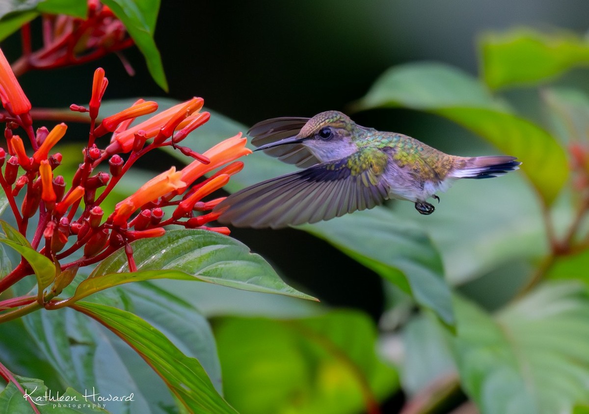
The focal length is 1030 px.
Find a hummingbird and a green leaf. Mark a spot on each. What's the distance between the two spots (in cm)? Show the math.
Hummingbird: pixel (345, 172), depth ≈ 37.3 cm
Green leaf: pixel (190, 265), depth ≈ 27.9 cm
Difference across the image ≈ 5.5 cm
Depth difference = 37.3 - 27.9 = 9.4 cm
Distance = sqrt(difference across the image^2 + depth difference^2) = sqrt(5.5^2 + 9.4^2) = 10.9 cm
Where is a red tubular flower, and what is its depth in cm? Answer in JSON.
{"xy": [156, 126], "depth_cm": 31.0}
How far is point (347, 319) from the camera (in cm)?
48.1
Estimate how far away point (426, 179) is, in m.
0.400
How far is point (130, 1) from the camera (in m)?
0.314
